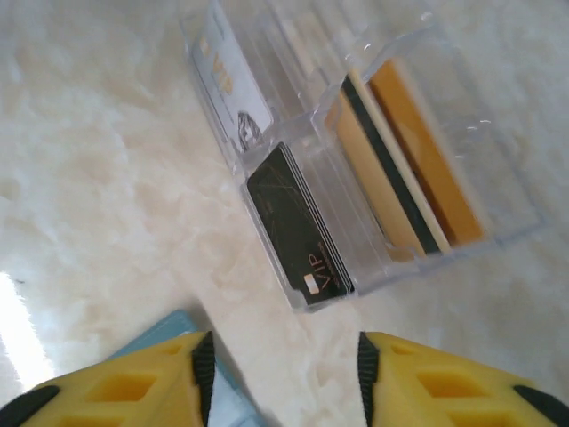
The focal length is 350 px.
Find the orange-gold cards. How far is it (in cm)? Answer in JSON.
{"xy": [431, 160], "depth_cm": 14.0}
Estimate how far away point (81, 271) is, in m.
0.21
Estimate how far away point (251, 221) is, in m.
0.23
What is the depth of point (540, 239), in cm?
24.6
